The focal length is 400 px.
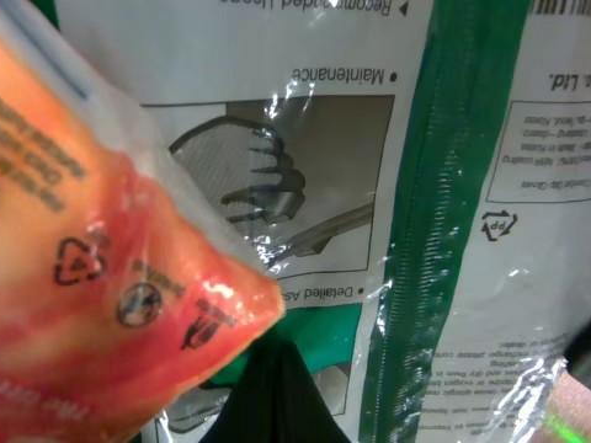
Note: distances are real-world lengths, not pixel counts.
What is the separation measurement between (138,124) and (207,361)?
4.8 cm

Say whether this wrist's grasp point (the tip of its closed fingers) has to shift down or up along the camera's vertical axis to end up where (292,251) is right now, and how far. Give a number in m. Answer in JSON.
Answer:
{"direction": "up", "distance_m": 0.028}

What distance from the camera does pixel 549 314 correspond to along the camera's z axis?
0.113 m

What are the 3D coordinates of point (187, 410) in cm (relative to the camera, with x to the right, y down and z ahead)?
(-2.6, 4.6, 9.5)

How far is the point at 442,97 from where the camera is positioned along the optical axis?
0.083 metres

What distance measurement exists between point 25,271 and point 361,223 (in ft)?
0.209

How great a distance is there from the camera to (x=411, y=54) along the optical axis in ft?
0.253

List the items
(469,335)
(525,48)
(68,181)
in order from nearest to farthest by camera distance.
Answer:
(68,181) → (525,48) → (469,335)

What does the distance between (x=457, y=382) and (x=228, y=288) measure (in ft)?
0.263

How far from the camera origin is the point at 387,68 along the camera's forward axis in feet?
0.251

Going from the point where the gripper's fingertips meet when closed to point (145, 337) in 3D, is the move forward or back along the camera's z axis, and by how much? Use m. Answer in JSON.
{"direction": "back", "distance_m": 0.022}

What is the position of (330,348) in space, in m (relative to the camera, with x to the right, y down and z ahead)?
(0.009, 0.032, 0.100)

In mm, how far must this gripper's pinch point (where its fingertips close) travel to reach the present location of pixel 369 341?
25

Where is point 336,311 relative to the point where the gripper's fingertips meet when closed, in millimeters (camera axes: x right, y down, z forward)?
(15, -13, 0)

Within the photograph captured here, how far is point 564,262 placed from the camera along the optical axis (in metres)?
0.107

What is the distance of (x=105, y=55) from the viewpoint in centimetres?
6.4

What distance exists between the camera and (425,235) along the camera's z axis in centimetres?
9.5

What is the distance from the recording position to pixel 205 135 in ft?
0.235

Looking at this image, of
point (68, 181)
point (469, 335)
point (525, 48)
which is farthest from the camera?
point (469, 335)

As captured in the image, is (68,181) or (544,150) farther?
(544,150)

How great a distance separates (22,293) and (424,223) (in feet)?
0.264

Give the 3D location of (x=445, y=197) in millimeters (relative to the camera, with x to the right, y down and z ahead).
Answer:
(34, -5, 92)

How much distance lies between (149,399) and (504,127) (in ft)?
0.308

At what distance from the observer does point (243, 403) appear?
2.64 inches

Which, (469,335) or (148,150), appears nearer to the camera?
(148,150)

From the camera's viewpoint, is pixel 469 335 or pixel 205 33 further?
pixel 469 335

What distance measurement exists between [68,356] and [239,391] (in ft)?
0.101
